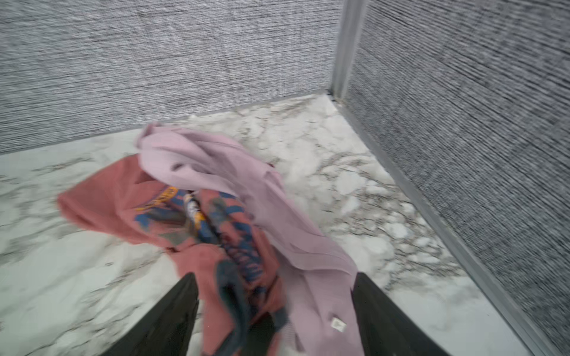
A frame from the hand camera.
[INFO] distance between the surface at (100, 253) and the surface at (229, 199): 8.8 inches
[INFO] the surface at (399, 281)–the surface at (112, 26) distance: 22.8 inches
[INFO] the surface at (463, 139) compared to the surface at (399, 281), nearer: The surface at (399, 281)
